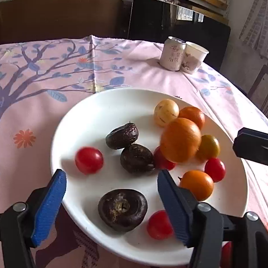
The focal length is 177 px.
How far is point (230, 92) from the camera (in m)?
0.415
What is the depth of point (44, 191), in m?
0.089
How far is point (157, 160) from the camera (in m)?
0.200
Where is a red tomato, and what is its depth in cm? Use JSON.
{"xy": [89, 160], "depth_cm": 17.6}
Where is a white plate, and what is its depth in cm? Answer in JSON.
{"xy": [85, 114], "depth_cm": 23.2}
